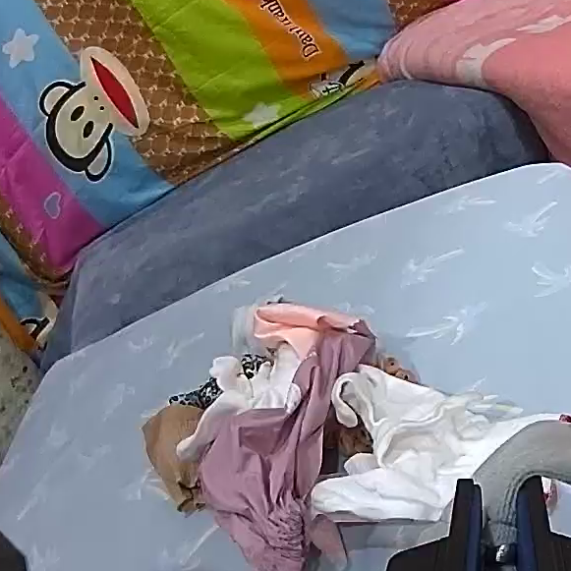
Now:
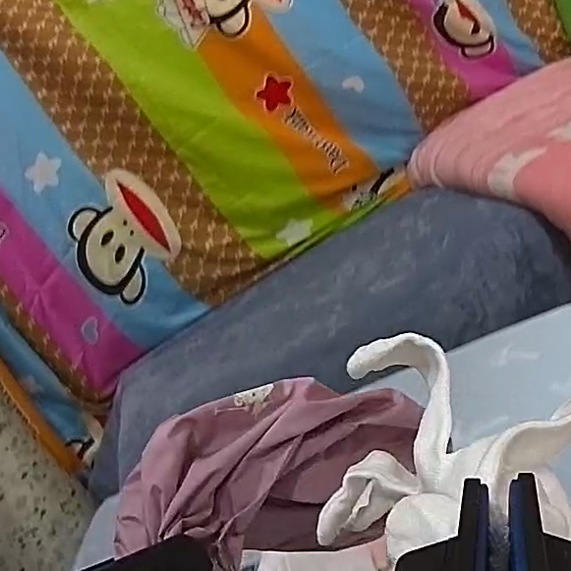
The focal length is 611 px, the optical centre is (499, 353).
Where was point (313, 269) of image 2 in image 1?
[277, 150]
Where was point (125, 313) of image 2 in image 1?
[89, 188]
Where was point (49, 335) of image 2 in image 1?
[12, 210]
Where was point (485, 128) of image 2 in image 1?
[457, 24]
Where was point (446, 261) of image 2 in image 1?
[410, 137]
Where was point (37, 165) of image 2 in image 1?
[15, 41]
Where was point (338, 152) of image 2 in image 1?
[311, 40]
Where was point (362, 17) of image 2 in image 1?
out of view
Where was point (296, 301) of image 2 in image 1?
[259, 176]
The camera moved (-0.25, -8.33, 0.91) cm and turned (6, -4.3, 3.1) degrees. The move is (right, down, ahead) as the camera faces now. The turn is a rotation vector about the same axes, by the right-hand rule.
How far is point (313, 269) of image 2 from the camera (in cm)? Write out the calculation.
Match in image 1: (277, 150)
Lens distortion: too large to triangulate
Depth by eye ~ 101.3 cm
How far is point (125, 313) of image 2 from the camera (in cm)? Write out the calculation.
Match in image 1: (89, 188)
Lens distortion: too large to triangulate
Depth by eye ~ 91.6 cm
